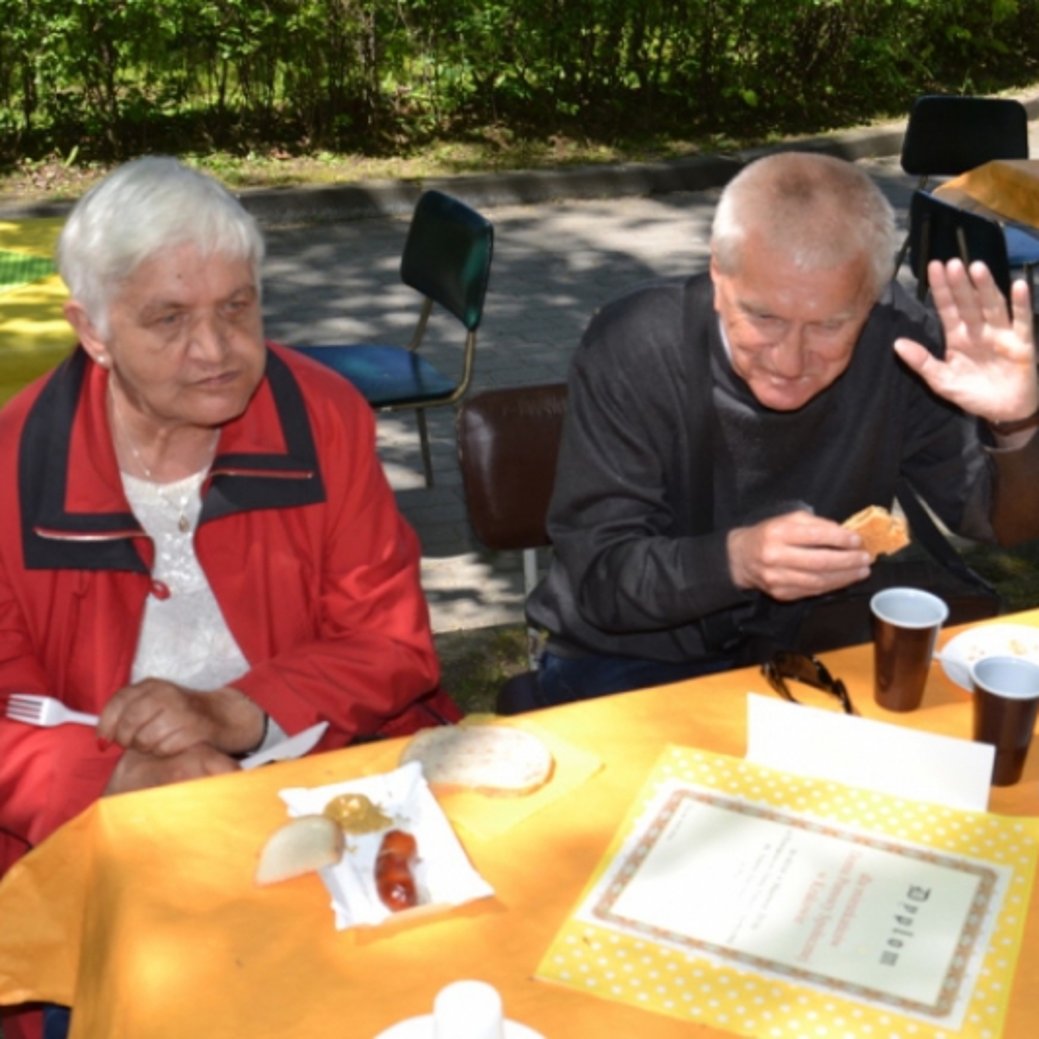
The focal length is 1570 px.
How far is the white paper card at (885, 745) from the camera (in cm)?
211.7
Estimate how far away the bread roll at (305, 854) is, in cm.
195.2
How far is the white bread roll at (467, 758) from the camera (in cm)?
216.6
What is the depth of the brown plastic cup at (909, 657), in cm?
230.9
